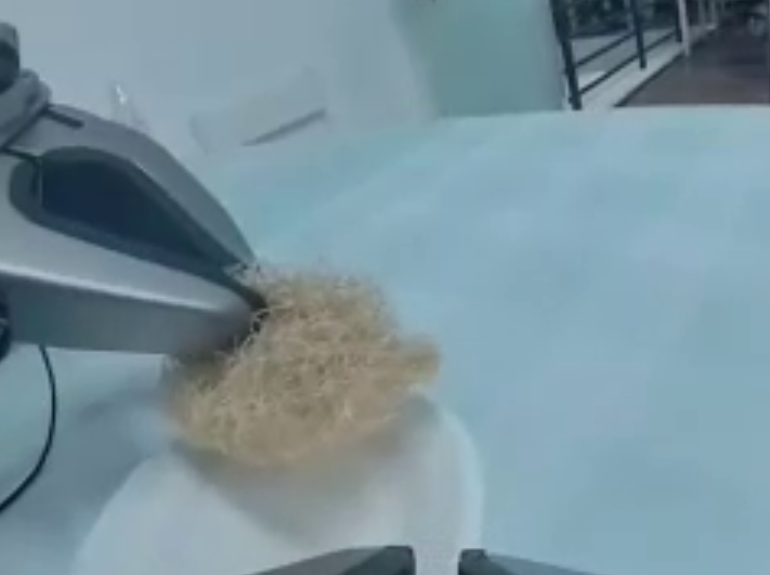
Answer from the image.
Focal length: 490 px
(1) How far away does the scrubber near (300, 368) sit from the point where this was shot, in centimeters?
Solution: roughly 13.5 cm
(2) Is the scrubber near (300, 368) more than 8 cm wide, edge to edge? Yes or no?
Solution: no
